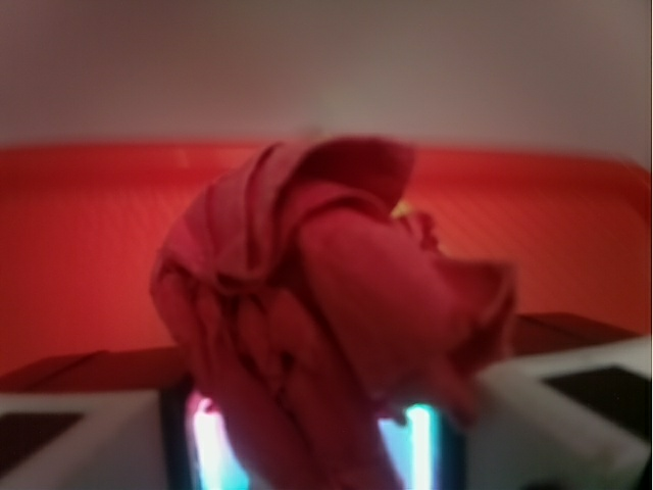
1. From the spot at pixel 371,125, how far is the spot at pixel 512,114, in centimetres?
Around 7.4cm
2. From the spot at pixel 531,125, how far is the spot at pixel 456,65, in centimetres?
Around 4.9cm
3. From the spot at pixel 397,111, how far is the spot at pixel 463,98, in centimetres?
Around 3.5cm
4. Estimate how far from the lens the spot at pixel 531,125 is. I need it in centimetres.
Around 16.5cm
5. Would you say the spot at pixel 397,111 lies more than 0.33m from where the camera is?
No
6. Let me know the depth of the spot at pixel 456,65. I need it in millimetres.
Around 161mm
